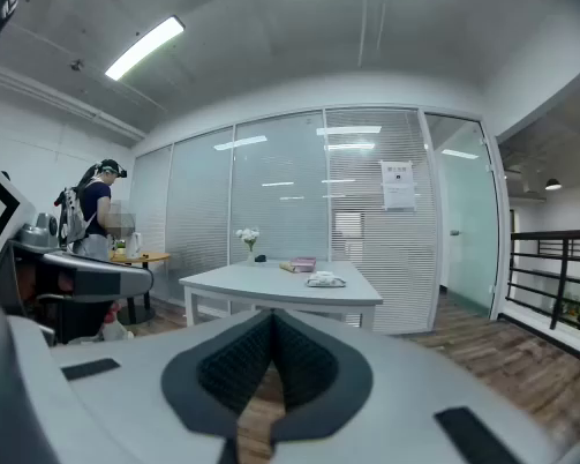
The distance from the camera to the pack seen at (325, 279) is 3 ft.
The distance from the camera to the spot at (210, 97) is 7 ft.
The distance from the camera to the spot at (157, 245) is 7 ft.
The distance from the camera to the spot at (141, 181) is 8 ft.
